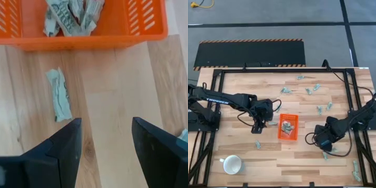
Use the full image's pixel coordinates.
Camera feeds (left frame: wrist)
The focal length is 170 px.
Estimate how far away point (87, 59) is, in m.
0.20
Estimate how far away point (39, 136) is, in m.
0.18
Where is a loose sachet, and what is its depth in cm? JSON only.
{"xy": [60, 96], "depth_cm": 17.8}
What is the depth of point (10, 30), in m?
0.16
